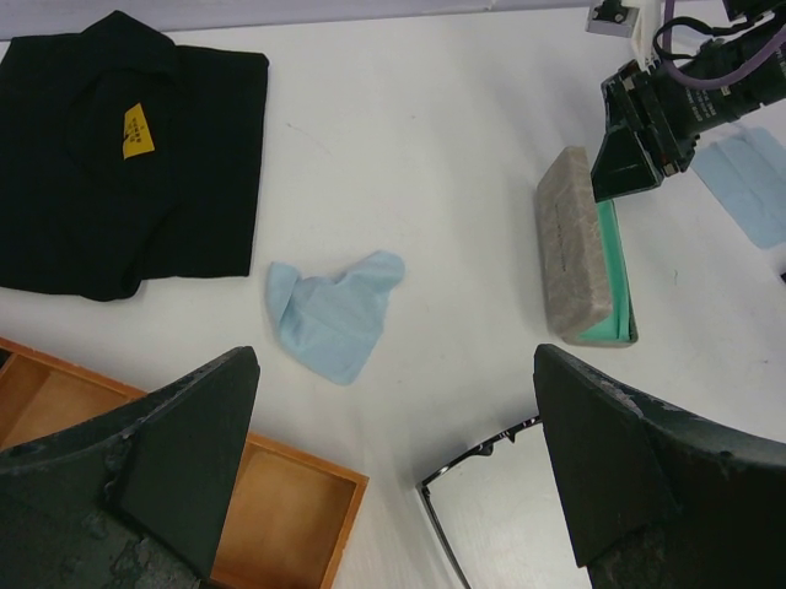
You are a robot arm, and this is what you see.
Query: Q: how far are the fingertips from the light blue cloth at pixel <328, 322>?
Result: 0.258 m
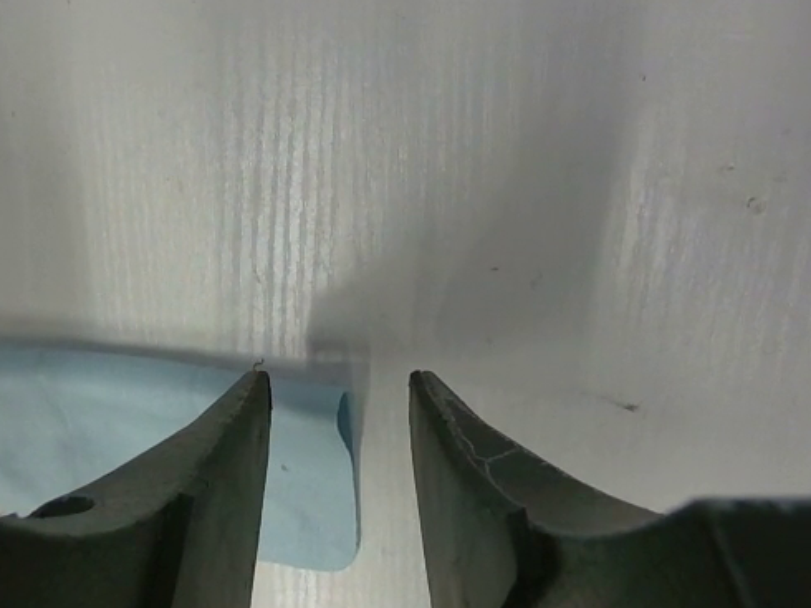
Query: Q: how far are the fingertips from the light blue cloth at pixel <47, 419>?
Result: 0.104 m
